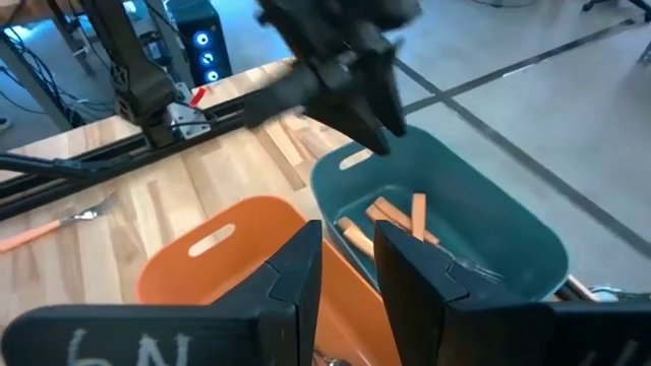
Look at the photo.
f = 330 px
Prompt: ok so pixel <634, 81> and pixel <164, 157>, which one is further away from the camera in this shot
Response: pixel <634, 81>

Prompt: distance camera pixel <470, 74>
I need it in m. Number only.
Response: 2.31

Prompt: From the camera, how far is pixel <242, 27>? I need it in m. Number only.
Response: 2.93

